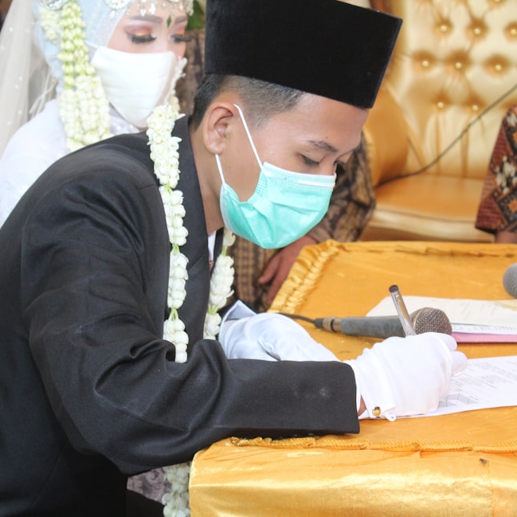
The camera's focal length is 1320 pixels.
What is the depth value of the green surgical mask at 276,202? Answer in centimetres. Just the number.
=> 159.0
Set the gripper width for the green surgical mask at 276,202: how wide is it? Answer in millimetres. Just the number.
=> 171
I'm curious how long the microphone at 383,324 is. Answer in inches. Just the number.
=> 8.7
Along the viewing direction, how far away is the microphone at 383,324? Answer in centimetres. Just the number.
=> 171.0
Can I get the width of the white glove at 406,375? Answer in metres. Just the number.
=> 0.090
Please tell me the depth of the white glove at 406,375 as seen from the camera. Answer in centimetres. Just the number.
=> 144.6
